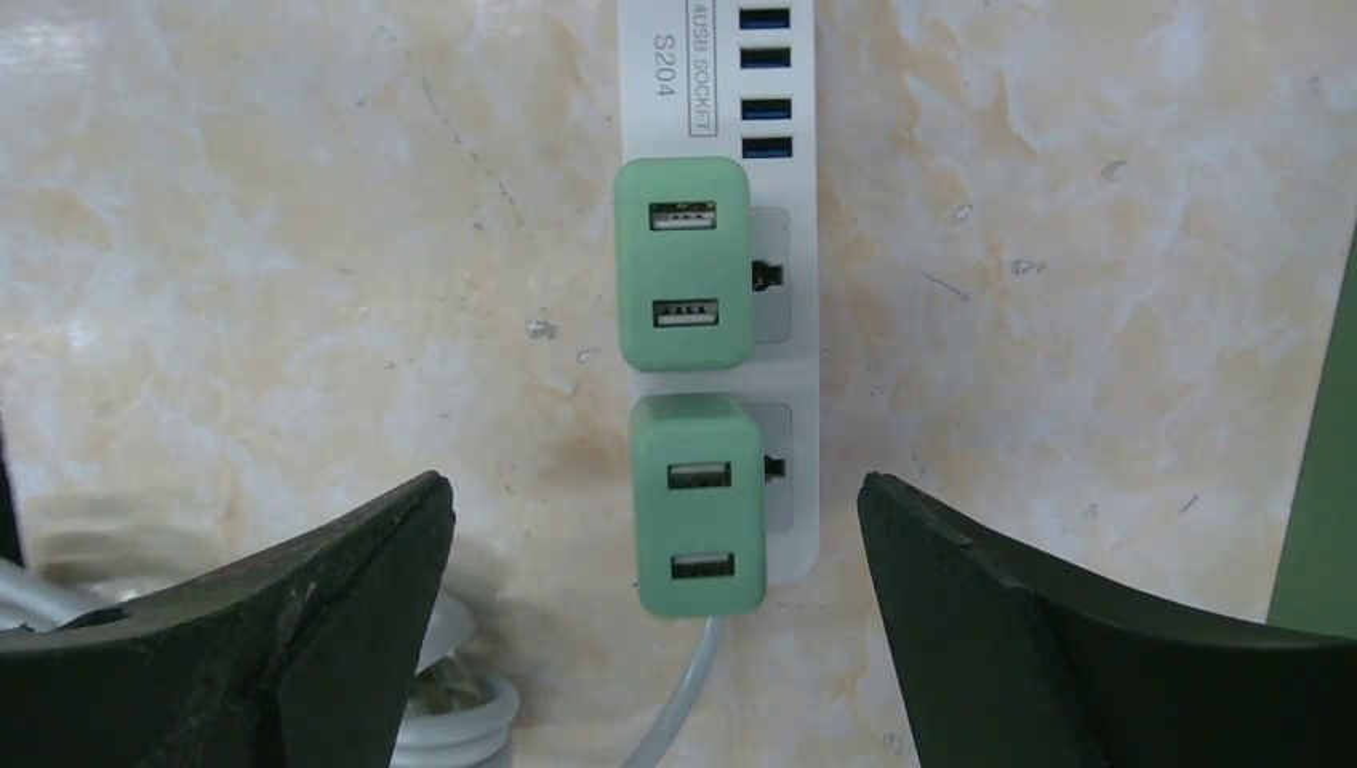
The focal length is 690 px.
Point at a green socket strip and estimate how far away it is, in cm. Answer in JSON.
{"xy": [695, 432], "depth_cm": 13.1}
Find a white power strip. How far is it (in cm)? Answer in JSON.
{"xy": [719, 55], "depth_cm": 16.9}
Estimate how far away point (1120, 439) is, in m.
0.211
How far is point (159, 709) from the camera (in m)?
0.062
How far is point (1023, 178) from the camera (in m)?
0.202
